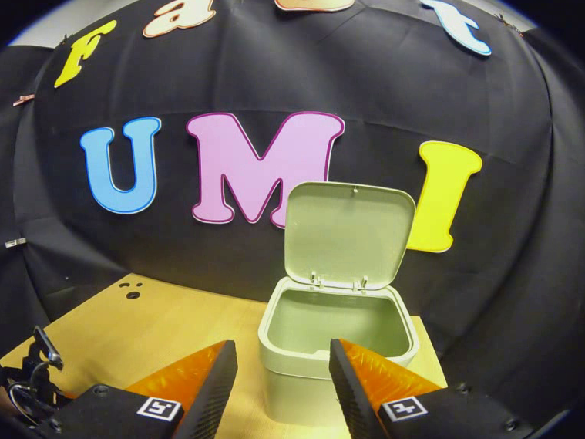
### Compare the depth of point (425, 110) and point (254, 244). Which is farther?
Point (254, 244).

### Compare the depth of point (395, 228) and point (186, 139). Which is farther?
Point (186, 139).

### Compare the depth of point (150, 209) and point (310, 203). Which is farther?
Point (150, 209).

